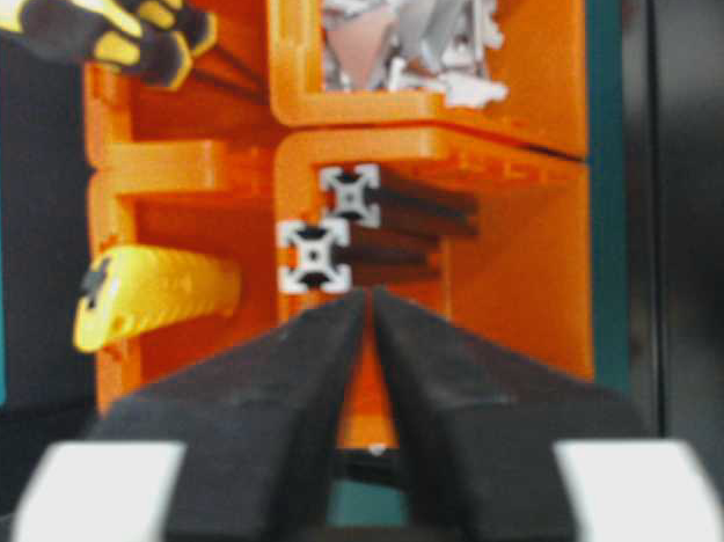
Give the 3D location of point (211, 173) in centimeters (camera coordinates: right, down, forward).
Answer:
(-5.9, -3.8, 29.3)

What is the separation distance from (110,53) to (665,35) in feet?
0.795

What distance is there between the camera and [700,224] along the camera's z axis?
0.337 metres

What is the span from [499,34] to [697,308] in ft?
0.509

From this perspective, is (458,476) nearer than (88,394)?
Yes

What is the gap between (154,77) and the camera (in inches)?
11.72

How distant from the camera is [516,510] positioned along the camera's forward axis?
7.7 centimetres

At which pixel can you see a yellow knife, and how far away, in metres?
(155, 298), 0.292 metres

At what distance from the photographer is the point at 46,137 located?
430 millimetres

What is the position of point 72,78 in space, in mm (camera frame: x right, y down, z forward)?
(-169, -113, 441)

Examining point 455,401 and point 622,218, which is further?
point 622,218

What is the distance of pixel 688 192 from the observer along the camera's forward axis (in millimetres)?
339

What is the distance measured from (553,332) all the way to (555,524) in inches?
11.60

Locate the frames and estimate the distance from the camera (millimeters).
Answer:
(330, 232), 210 millimeters

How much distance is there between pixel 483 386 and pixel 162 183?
0.227 meters

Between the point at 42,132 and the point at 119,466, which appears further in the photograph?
the point at 42,132

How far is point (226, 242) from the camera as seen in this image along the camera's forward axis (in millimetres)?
363

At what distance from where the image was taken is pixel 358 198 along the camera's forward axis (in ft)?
0.801

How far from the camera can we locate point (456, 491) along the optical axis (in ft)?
0.273
